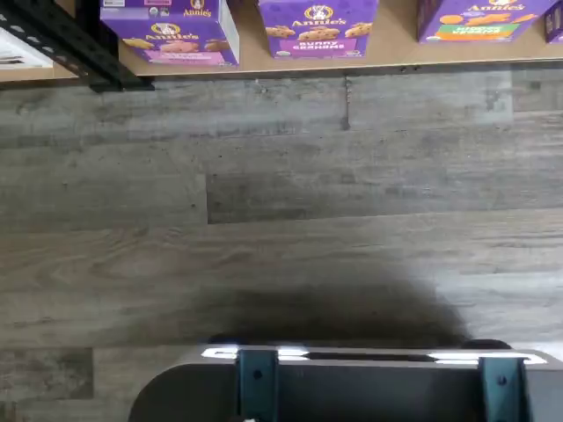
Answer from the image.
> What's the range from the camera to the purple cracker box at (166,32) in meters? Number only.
0.66
